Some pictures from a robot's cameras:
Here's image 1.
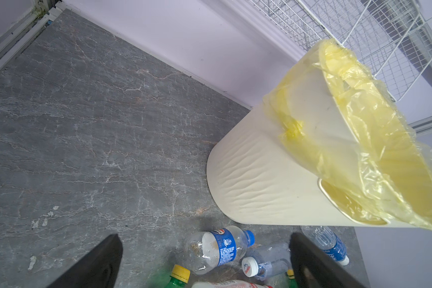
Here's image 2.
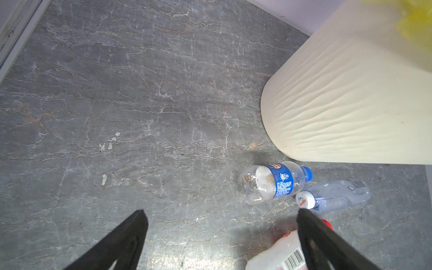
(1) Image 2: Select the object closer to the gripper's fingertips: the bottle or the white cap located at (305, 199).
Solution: The bottle.
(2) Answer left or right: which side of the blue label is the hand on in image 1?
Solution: Left.
